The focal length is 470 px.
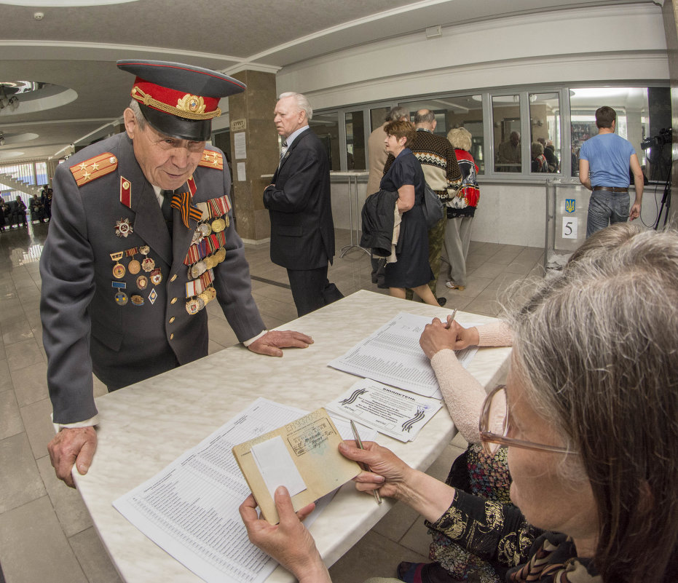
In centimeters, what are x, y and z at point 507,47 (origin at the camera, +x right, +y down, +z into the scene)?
(214, -308, 597)

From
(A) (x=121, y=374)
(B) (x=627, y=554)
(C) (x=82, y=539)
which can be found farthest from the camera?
(C) (x=82, y=539)

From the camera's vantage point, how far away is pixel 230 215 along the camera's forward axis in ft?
5.33

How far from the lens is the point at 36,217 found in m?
20.5

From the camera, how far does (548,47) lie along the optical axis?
5734mm

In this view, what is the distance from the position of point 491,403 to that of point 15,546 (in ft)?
7.04

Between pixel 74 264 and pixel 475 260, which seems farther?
pixel 475 260

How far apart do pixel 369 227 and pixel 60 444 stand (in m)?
2.64

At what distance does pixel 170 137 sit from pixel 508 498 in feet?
4.65

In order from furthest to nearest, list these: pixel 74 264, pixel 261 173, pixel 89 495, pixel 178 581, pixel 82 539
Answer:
pixel 261 173, pixel 82 539, pixel 74 264, pixel 89 495, pixel 178 581

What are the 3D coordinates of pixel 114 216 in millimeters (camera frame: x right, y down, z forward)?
(-633, -212, 1332)

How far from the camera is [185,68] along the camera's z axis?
124cm

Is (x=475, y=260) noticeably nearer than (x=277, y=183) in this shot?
No

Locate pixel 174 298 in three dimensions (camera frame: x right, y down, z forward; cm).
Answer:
(-52, 2, 150)

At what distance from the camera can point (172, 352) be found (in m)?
1.63

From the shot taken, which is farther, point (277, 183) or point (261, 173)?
point (261, 173)

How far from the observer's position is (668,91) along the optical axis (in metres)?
5.45

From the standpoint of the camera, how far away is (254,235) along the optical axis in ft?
27.0

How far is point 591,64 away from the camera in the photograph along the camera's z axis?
5.68 meters

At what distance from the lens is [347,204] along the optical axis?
879cm

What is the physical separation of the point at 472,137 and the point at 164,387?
6.77m

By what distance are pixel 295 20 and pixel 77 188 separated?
5.49m

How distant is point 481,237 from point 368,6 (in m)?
3.55
